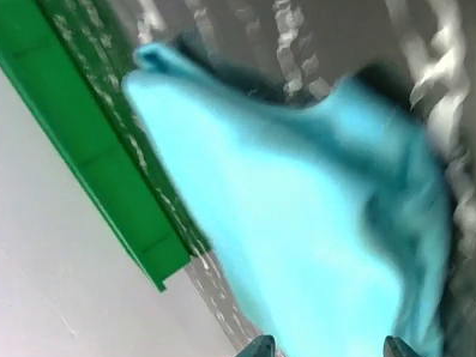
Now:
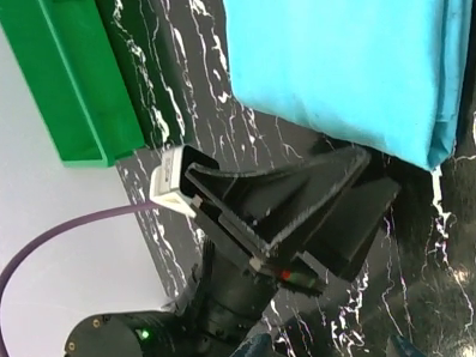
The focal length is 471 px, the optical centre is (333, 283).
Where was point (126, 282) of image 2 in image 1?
[201, 344]
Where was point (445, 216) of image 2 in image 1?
out of view
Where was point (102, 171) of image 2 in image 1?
hidden
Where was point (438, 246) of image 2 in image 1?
out of view
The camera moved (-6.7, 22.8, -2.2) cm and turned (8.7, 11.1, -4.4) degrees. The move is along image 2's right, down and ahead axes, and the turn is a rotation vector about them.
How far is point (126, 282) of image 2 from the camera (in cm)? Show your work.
Same point in image 1: (201, 344)
Lens distortion: small
With the camera's turn undone = (201, 344) rotated by (-8.7, -11.1, 4.4) degrees = (81, 412)
Shift in y = 412 - 282 = 130 px
Pixels from centre = 412 - 283 = 129 px
Depth = (focal length × move down - pixels from centre × move ahead) / shift = (471 × 22.8 - 129 × (-2.2)) / 130 = (10738.8 - (-283.8)) / 130 = 11022.6 / 130 = 84.8 cm
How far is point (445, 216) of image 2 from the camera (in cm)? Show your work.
Same point in image 1: out of view, so can't triangulate
Depth by eye ≈ 30.6 cm
